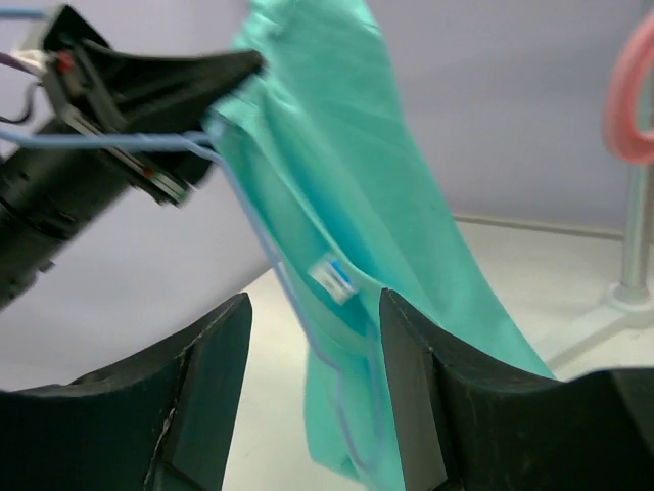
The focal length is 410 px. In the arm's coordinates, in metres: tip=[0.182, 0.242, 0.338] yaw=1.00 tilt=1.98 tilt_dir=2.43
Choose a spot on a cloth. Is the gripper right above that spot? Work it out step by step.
Cloth: pixel (330, 212)
Where the gripper would land: below the picture
Offset right in the picture ≈ 0.006 m
Offset up in the picture ≈ 0.095 m
Picture right, in the arm's axes = (cos(yaw), sin(yaw)) = (cos(1.00), sin(1.00)) = (0.540, 0.841)
Picture up, in the arm's axes = (-sin(yaw), cos(yaw)) = (-0.841, 0.540)
Move = offset right × picture right + offset up × picture up = 0.006 × (0.540, 0.841) + 0.095 × (-0.841, 0.540) = (-0.077, 0.056) m
Target = tip + move = (0.182, 0.242) + (-0.077, 0.056) = (0.105, 0.298) m
Distance to move = √((-0.077)² + 0.056²) = 0.095 m
Lined up (within 0.02 m)? 0.095 ≥ 0.02, so no
